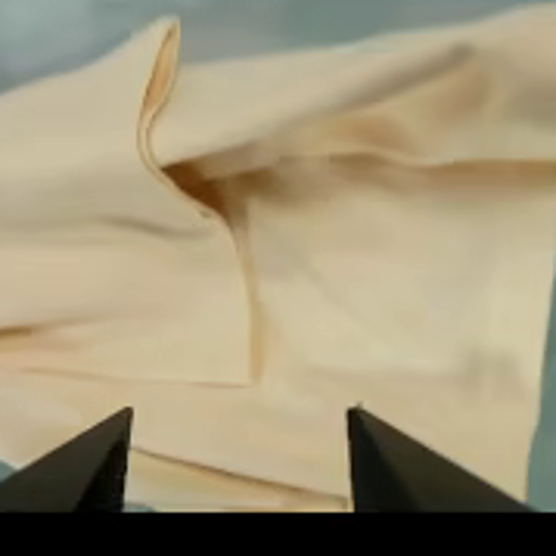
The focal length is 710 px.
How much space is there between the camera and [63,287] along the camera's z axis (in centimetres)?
29.9

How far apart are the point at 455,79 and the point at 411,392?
0.114m

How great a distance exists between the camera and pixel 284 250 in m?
0.277

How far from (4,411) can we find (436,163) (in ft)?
0.738

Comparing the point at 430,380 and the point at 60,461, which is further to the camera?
the point at 430,380

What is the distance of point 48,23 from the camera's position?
28.6 cm

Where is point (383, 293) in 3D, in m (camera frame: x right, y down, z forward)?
(0.039, 0.006, 0.266)

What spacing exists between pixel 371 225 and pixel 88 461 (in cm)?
14.6

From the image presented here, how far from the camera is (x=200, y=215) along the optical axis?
27.7 cm

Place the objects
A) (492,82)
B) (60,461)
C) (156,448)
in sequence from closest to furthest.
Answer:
1. (60,461)
2. (492,82)
3. (156,448)

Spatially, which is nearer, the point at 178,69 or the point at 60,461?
the point at 60,461

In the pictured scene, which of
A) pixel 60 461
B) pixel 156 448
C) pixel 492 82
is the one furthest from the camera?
pixel 156 448

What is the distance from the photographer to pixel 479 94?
23.6 centimetres

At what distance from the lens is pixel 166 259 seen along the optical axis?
289 mm

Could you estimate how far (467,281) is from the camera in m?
0.254

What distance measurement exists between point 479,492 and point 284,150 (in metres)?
0.153

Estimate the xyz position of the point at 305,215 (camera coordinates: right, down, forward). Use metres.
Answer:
(0.010, -0.023, 0.270)

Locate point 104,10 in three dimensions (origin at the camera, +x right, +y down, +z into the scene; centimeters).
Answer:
(-6.8, -10.4, 27.6)

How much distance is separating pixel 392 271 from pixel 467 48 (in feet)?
0.260

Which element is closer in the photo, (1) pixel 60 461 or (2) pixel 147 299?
(1) pixel 60 461

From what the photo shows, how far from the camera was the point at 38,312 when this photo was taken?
305 millimetres

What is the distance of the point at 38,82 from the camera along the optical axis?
0.965 ft

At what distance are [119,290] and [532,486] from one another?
0.582 ft
